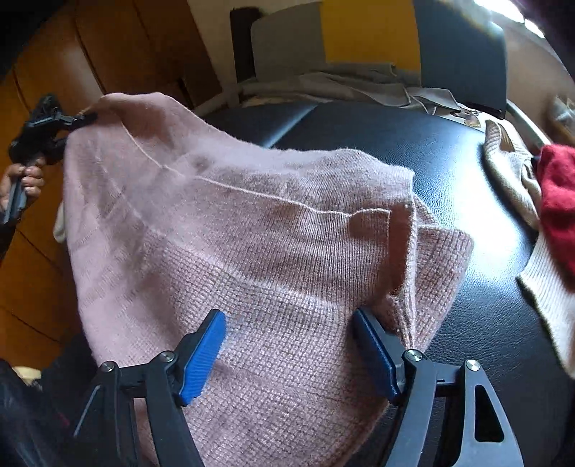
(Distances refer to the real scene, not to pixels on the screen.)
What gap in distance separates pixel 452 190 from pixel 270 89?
788mm

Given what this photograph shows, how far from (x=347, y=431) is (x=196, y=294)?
0.384ft

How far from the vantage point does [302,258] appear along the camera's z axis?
137 mm

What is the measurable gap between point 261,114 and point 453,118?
0.528m

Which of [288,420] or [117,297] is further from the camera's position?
[117,297]

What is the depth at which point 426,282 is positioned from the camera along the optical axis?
4.20 inches

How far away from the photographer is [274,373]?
100 mm

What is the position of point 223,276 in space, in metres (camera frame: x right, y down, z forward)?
(-0.040, 0.017, 0.137)

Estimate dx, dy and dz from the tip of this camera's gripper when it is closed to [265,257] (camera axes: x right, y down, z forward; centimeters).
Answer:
(-1.4, -3.2, 1.3)

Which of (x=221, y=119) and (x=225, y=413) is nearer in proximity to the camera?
(x=225, y=413)

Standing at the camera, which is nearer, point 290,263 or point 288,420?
point 288,420

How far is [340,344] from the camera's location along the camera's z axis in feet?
0.340

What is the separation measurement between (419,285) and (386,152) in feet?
0.602

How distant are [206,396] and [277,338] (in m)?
0.054

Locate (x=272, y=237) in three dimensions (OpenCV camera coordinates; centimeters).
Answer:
(-0.9, -0.9, 15.0)

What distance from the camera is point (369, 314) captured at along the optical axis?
99 millimetres

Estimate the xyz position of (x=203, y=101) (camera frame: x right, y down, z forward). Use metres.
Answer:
(-0.520, -0.940, 1.079)

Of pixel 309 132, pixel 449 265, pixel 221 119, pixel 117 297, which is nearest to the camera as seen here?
pixel 449 265

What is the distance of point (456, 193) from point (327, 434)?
0.224 metres

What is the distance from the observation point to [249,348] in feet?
0.361

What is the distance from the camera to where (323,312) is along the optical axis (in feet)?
0.377

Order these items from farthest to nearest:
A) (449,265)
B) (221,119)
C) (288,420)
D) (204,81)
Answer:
(204,81), (221,119), (449,265), (288,420)

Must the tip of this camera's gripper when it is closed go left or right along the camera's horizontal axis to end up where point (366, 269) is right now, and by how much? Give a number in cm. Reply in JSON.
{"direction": "right", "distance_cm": 4.6}

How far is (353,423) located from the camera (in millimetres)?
75

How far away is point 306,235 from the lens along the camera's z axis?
0.481 ft

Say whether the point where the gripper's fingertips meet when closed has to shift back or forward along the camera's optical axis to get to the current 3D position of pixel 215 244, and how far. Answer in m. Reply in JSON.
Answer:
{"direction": "forward", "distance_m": 0.024}

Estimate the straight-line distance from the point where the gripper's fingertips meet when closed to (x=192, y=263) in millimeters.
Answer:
73
